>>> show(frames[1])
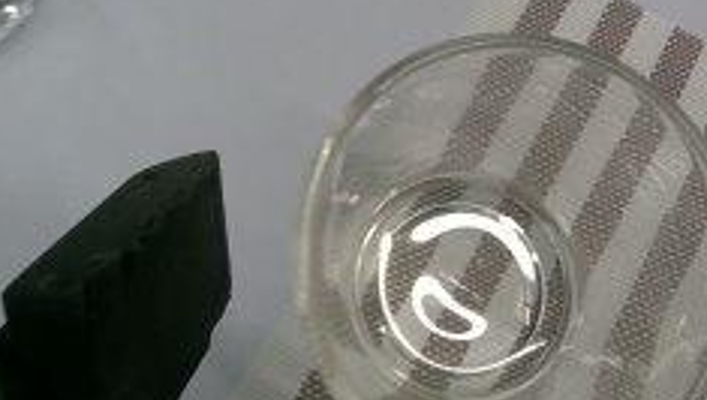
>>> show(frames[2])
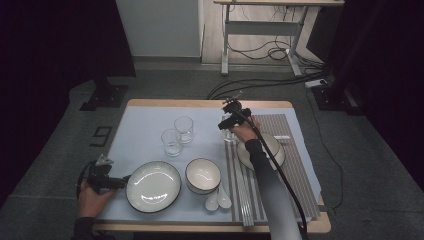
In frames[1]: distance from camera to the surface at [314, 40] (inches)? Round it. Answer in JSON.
{"value_in": 8}
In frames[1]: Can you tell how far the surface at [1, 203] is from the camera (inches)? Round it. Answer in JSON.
{"value_in": 8}
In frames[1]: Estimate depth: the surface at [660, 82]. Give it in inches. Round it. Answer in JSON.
{"value_in": 8}
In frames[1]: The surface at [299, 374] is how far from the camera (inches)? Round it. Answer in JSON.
{"value_in": 7}
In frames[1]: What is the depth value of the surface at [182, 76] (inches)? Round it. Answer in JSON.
{"value_in": 8}
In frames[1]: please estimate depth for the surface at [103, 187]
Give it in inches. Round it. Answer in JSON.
{"value_in": 8}
